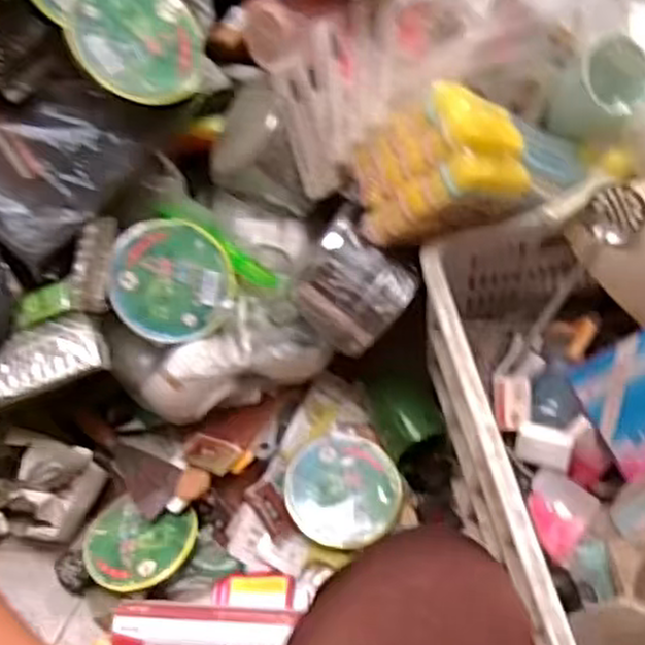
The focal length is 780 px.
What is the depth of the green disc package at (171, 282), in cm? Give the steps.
Opposite edges: (106, 282), (237, 282)
Actual size ≈ 15.0 cm
Size in the image = 237 - 106 = 131 px
Distance from the camera = focal length · actual size / size in the image = 780 · 15.0 / 131 = 89.3 cm
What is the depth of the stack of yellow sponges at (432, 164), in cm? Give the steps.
Opposite edges: (353, 173), (530, 174)
Actual size ≈ 18.3 cm
Size in the image = √((530 - 353)² + (174 - 173)²) = 177 px
Distance from the camera = focal length · actual size / size in the image = 780 · 18.3 / 177 = 80.6 cm
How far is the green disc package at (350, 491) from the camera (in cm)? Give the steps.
Opposite edges: (281, 492), (404, 492)
Actual size ≈ 14.8 cm
Size in the image = 404 - 281 = 123 px
Distance from the camera = focal length · actual size / size in the image = 780 · 14.8 / 123 = 93.9 cm
